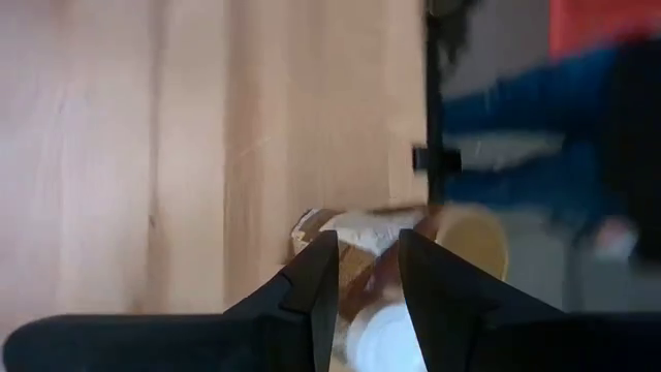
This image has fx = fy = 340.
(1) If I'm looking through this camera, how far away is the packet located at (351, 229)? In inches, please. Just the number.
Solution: 7.5
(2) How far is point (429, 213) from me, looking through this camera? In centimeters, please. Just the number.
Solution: 17.9
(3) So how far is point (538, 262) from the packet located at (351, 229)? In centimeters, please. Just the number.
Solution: 176.5
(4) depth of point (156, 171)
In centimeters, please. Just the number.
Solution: 21.7
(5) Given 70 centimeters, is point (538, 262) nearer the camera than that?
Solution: No
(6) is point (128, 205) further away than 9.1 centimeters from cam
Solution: Yes
